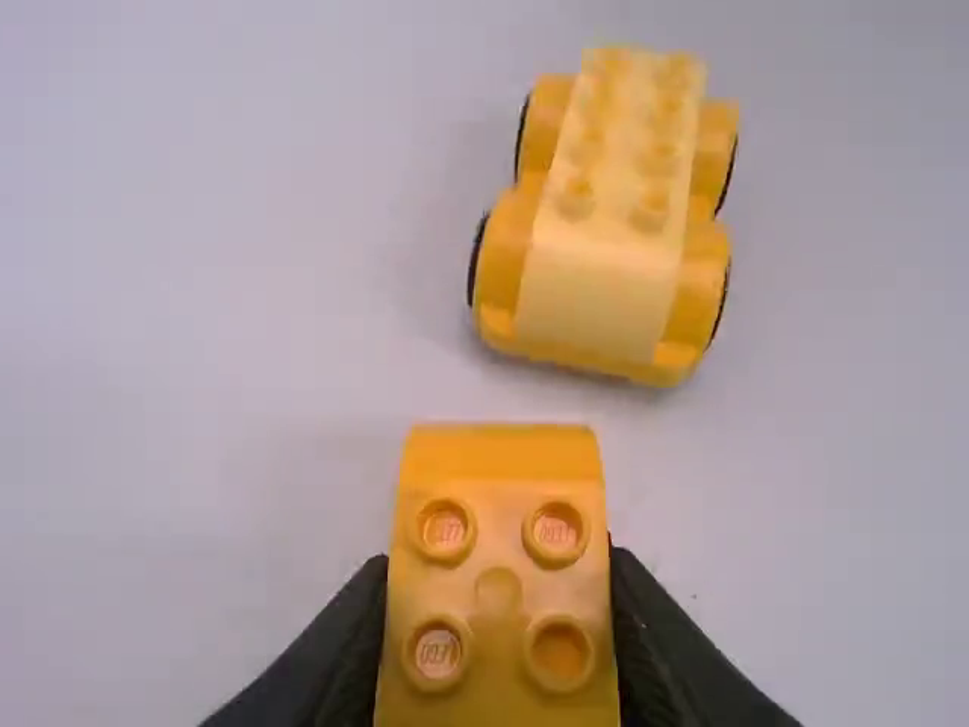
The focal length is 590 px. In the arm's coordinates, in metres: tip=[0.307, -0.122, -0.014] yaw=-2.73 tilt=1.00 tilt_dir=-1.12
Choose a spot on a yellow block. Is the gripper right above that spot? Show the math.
Yellow block: at (500, 583)
Spot straight below the gripper: (500, 583)
Offset right in the picture ≈ 0.001 m
Offset up in the picture ≈ -0.003 m
Picture right, in the arm's axes = (cos(yaw), sin(yaw)) = (cos(-2.73), sin(-2.73)) = (-0.916, -0.400)
Picture up, in the arm's axes = (-sin(yaw), cos(yaw)) = (0.400, -0.916)
Move = offset right × picture right + offset up × picture up = 0.001 × (-0.916, -0.400) + (-0.003) × (0.400, -0.916) = (-0.002, 0.002) m
Goal = tip + move = (0.307, -0.122) + (-0.002, 0.002) = (0.305, -0.120) m
Length of the move = √((-0.002)² + 0.002²) = 0.003 m
Lined up (within 0.02 m)? 0.003 < 0.02, so yes
